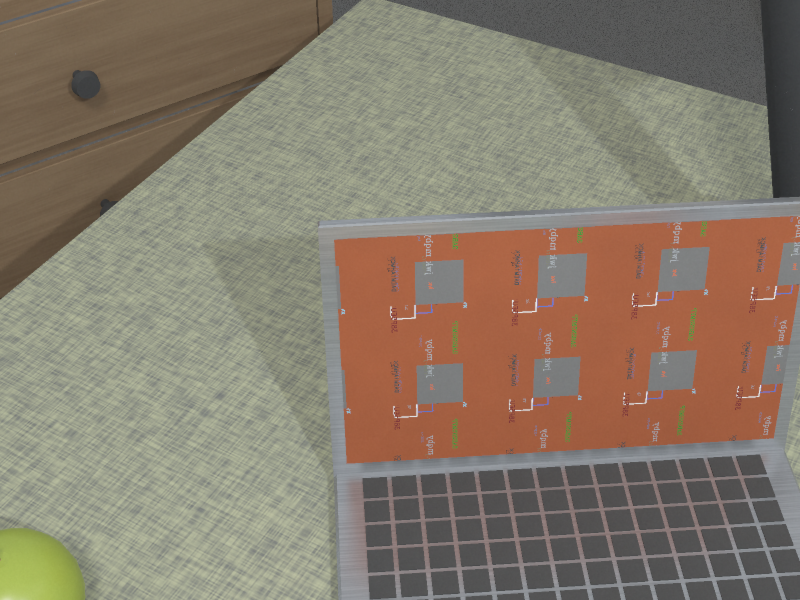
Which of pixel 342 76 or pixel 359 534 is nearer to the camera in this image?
pixel 359 534

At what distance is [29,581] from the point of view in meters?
0.68

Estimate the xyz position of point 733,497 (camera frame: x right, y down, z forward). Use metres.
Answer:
(0.213, 0.126, 0.785)

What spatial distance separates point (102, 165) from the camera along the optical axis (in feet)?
4.18

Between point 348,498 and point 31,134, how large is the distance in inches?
23.80

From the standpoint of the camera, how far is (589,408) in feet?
2.59

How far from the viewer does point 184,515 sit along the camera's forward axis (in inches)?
31.28

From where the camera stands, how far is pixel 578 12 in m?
2.71

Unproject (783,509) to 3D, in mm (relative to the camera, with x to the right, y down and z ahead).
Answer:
(243, 133, 779)

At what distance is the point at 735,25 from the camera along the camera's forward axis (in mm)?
2664

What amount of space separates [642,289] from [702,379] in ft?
0.27

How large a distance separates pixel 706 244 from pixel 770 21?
0.16m

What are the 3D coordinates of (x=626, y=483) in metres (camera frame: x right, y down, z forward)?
(0.147, 0.119, 0.796)

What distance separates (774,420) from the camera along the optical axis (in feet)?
2.64

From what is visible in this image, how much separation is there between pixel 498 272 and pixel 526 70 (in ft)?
1.65

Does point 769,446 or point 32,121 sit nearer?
point 769,446

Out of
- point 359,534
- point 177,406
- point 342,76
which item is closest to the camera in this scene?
point 359,534

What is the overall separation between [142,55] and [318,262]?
0.38 m

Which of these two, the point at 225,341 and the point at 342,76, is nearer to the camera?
the point at 225,341

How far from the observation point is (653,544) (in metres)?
0.76

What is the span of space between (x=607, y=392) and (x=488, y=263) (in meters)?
0.13

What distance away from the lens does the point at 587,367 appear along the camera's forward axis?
0.77 metres

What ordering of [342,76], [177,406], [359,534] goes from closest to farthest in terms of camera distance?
[359,534] < [177,406] < [342,76]
